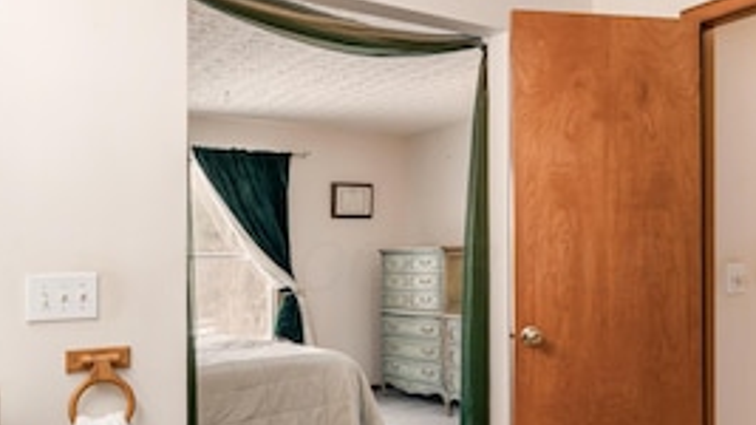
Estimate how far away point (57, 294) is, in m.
2.03
